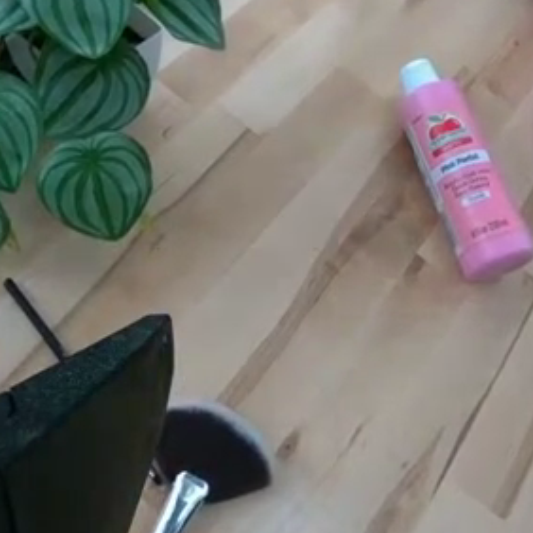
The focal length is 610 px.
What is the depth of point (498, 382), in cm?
38.9
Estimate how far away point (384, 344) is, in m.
0.38
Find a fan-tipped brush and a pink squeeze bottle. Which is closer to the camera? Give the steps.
Fan-tipped brush: at (199, 464), depth ≈ 31.6 cm
Pink squeeze bottle: at (467, 195), depth ≈ 39.2 cm
Depths: 31.6 < 39.2
Closer: fan-tipped brush
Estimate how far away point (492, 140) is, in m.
0.48
